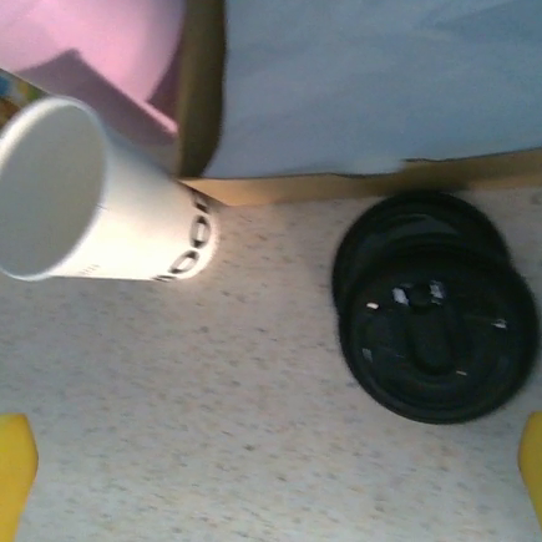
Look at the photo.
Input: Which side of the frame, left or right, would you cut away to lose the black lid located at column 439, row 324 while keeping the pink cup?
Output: right
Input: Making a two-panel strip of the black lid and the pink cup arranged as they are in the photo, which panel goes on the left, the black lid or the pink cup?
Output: the pink cup
